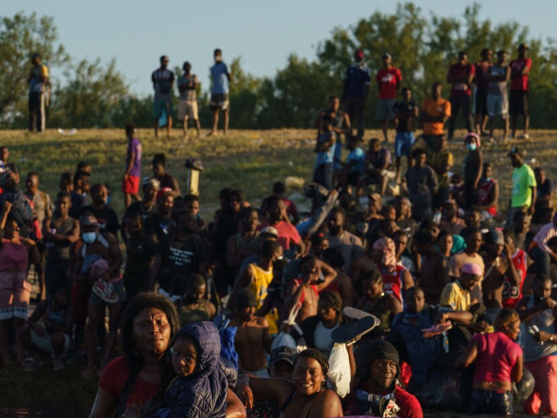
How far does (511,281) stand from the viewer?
16.1m

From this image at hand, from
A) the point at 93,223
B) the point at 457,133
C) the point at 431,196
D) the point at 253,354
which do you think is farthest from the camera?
the point at 457,133

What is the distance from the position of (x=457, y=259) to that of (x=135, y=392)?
8393 millimetres

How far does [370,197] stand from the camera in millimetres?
18715

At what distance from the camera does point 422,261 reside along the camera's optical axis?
1654cm

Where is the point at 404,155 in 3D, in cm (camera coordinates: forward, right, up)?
(2592, 234, 99)

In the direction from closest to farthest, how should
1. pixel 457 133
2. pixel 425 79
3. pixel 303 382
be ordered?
pixel 303 382
pixel 457 133
pixel 425 79

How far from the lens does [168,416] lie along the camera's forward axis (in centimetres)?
790

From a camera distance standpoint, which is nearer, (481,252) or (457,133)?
(481,252)

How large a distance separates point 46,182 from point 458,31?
4692cm

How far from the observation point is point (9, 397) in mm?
15913

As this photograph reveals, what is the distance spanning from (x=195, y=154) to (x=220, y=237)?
15.8m

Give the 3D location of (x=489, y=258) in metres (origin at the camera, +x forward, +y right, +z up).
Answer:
(16.20, 2.44, -0.57)

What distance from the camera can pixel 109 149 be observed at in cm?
3544

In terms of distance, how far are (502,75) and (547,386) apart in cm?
1420

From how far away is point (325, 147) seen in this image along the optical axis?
2239 cm

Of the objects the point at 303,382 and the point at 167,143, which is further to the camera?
the point at 167,143

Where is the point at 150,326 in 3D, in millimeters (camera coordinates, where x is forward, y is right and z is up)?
(7881, -727, -666)

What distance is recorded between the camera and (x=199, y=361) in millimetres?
7878

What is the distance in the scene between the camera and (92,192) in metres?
17.8

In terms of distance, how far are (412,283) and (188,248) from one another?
263 cm

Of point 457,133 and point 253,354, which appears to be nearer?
point 253,354

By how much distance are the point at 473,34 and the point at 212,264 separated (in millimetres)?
60274
